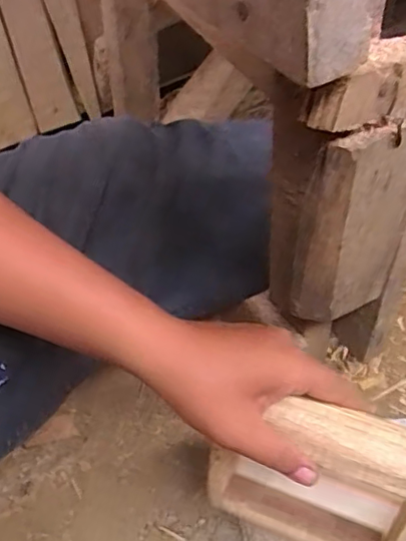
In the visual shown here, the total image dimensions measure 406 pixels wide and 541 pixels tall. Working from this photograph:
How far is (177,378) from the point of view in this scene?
361mm

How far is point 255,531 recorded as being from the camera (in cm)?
50.2

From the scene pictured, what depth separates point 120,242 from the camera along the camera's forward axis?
19.81 inches

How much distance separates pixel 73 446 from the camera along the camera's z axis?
24.57 inches

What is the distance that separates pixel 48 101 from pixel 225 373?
2.067 ft

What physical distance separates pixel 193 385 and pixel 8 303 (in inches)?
4.99

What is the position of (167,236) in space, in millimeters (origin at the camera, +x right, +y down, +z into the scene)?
(-34, -31, 542)

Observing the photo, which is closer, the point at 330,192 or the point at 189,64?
the point at 330,192

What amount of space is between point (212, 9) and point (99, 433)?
0.45 m

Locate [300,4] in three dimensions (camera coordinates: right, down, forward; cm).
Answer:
(4.5, -12.4, 27.8)

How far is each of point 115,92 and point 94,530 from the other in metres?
0.49

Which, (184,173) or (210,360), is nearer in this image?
(210,360)

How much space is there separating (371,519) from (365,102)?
305 millimetres

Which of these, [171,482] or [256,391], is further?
[171,482]

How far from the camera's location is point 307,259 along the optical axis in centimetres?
45.2

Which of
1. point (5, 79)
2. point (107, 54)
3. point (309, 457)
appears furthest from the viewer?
point (5, 79)

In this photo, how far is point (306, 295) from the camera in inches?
19.09

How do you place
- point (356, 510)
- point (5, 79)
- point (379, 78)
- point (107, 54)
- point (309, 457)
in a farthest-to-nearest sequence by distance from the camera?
1. point (5, 79)
2. point (107, 54)
3. point (356, 510)
4. point (309, 457)
5. point (379, 78)

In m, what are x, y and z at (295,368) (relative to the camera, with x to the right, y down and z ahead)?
(0.059, 0.063, 0.370)

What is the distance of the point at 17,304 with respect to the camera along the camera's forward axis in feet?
1.17

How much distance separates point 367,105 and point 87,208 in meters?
0.24

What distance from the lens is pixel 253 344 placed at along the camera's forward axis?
0.38m

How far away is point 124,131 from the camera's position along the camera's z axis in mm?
518
